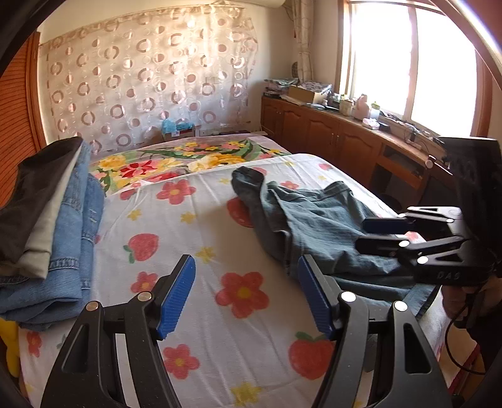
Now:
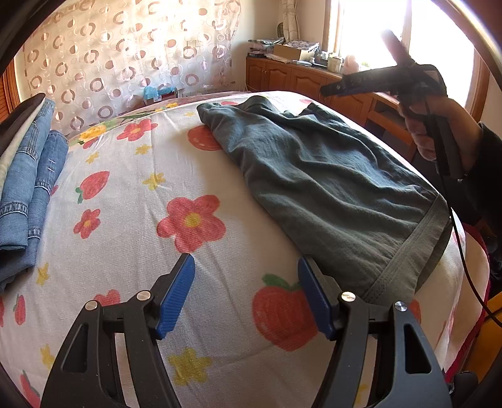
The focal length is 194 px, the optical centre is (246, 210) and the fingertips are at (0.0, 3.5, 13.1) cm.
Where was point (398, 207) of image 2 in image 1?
[397, 279]
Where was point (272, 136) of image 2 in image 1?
[303, 220]
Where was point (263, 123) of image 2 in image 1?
[293, 201]
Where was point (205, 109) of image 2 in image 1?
[240, 180]
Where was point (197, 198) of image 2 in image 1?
[245, 274]
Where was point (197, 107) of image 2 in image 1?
[231, 174]
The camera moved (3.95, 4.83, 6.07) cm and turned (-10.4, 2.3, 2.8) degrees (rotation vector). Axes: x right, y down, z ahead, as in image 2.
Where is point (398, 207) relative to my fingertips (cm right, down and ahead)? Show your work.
Match in image 1: (397, 279)
Lens distortion: too large to triangulate
Depth ≈ 15.5 cm
Right of the camera ≈ 15.8 cm
Down from the camera ≈ -0.3 cm
Offset = (right, down, depth) − fingertips = (15.8, -0.3, 15.5) − (0.0, 3.5, 13.1) = (15.8, -3.8, 2.4) cm
Between the fingers? no
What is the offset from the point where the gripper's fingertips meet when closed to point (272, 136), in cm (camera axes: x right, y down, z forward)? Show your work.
Match in image 1: (303, 220)
Lens distortion: too large to triangulate
Depth ≈ 21.3 cm
Right of the camera ≈ 3.0 cm
Down from the camera ≈ -8.5 cm
Offset = (right, down, depth) − fingertips = (3.0, -8.5, 21.3) − (0.0, 3.5, 13.1) = (3.0, -12.0, 8.2) cm
Between the fingers? no
